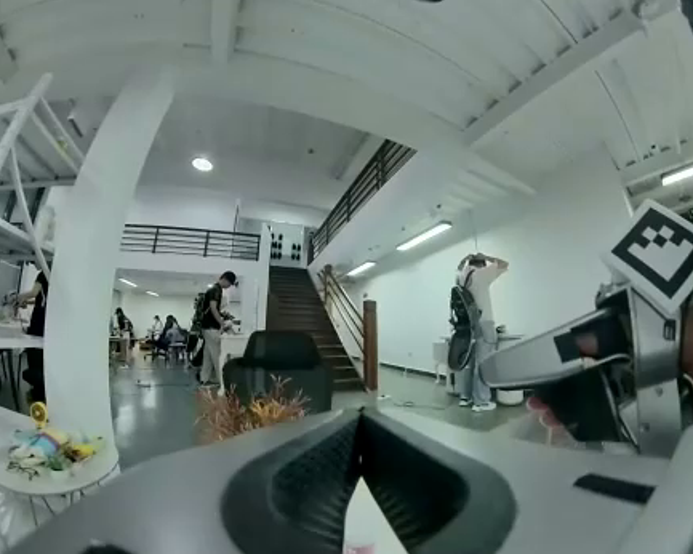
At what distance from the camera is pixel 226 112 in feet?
13.27

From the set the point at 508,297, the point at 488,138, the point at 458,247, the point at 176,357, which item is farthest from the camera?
the point at 176,357

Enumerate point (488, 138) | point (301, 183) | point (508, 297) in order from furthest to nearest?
point (301, 183), point (508, 297), point (488, 138)

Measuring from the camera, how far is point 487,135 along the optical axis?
1646 mm

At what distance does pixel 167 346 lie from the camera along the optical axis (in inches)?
168.38

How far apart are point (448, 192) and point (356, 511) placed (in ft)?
10.41

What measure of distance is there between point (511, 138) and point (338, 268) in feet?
13.78

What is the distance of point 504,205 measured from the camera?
2.68 m

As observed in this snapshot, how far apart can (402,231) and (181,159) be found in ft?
17.97

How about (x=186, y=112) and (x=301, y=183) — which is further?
(x=301, y=183)

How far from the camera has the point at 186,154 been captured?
193.10 inches

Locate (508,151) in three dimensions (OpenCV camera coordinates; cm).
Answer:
(156.5, -126.5, 197.1)

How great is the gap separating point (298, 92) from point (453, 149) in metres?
1.29

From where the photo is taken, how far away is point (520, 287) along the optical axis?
2422mm

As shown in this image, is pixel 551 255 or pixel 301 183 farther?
pixel 301 183

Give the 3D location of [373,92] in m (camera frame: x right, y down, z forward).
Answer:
(0.185, -1.357, 1.541)

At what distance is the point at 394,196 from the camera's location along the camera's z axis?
295.8 cm

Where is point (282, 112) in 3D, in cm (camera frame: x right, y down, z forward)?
(-127.6, -325.3, 426.7)

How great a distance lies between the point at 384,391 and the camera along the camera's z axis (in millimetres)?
2882

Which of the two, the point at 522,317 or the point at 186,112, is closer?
the point at 522,317

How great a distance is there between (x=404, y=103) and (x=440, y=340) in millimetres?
2447

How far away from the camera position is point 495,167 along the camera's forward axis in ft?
6.50

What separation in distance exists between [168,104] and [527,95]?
94.25 inches
